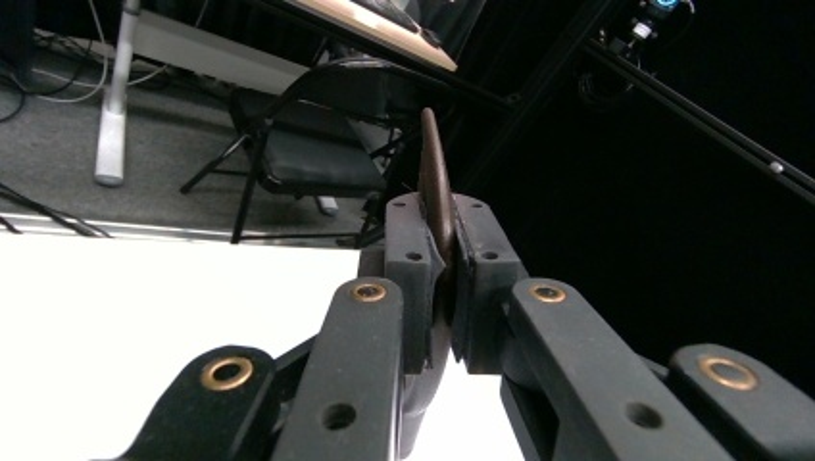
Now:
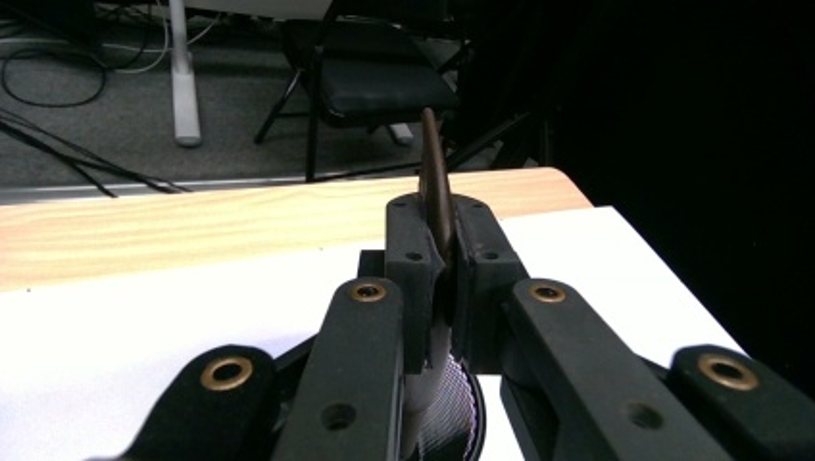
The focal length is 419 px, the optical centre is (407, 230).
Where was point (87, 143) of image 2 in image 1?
out of view
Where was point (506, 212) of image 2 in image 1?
hidden
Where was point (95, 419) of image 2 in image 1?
[54, 436]
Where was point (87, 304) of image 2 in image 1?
[53, 331]
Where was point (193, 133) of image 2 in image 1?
[115, 173]
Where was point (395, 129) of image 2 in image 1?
[322, 200]
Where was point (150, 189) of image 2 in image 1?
[56, 223]
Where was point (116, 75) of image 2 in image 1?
[36, 101]
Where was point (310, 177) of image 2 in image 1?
[237, 235]
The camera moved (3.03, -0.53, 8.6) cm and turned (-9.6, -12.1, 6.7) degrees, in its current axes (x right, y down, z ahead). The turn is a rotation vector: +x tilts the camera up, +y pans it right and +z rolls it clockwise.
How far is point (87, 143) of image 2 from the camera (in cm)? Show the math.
Same point in image 1: out of view, so can't triangulate
Depth ≈ 116.6 cm
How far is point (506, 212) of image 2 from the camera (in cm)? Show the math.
Same point in image 1: hidden, so can't triangulate
Depth ≈ 50.1 cm
